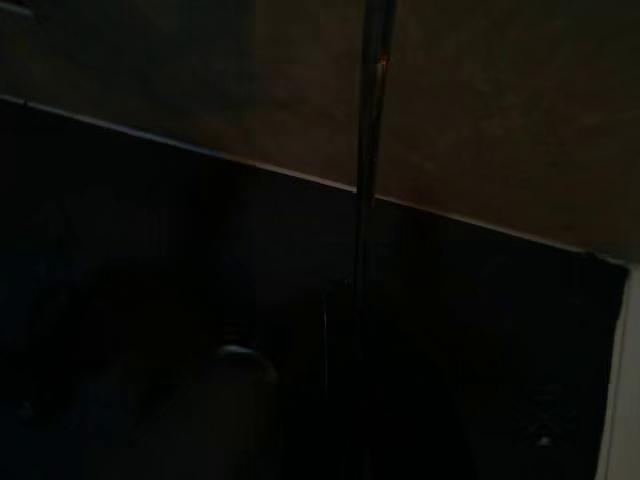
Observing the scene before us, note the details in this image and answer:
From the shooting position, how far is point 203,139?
0.540 meters

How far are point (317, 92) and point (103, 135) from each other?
1.390ft

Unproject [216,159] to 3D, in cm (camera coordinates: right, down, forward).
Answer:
(-15.3, -11.1, 60.1)

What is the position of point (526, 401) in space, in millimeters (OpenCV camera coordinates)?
(292, 235, 558)

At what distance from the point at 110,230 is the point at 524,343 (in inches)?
24.71

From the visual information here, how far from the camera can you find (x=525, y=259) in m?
0.587

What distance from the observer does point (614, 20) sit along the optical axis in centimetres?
20.2

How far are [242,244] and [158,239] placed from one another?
0.414ft

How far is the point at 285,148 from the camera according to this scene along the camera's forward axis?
1.641 feet

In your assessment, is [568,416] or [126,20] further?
[568,416]

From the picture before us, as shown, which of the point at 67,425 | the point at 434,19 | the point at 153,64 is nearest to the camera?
the point at 434,19

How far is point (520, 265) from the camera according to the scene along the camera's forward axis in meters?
0.585

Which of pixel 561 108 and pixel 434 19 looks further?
pixel 561 108

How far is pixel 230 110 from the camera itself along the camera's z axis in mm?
433

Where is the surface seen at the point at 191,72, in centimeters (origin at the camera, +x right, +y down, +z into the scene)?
(-11.7, -14.8, 36.8)

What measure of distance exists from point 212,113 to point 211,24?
0.172 metres

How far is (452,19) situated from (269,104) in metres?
0.207

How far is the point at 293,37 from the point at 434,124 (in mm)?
145

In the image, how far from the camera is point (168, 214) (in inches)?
23.59

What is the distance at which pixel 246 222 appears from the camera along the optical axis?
1.949ft

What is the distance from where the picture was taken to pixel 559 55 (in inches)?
9.17

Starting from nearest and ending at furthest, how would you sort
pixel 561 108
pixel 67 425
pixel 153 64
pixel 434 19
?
1. pixel 434 19
2. pixel 561 108
3. pixel 153 64
4. pixel 67 425
